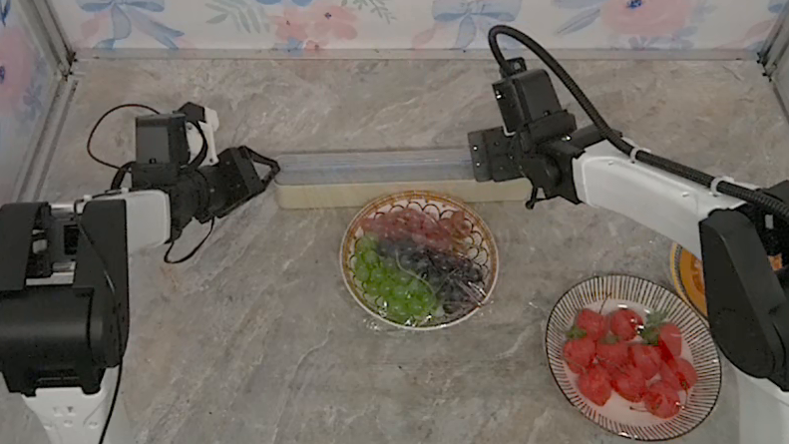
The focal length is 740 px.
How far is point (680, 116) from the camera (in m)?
1.16
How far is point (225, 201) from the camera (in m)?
0.93
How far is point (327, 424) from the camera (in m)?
0.86
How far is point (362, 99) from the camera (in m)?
1.18
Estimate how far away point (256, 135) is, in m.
1.14
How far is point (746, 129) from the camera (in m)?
1.15
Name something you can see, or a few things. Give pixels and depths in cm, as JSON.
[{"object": "plate of red strawberries", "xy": [633, 357], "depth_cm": 87.1}]
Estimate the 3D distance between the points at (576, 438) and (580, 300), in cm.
16.2
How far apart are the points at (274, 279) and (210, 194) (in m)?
0.16
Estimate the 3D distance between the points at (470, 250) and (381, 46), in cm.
42.9
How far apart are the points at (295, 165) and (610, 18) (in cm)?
58.0
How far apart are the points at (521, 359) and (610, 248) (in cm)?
21.0
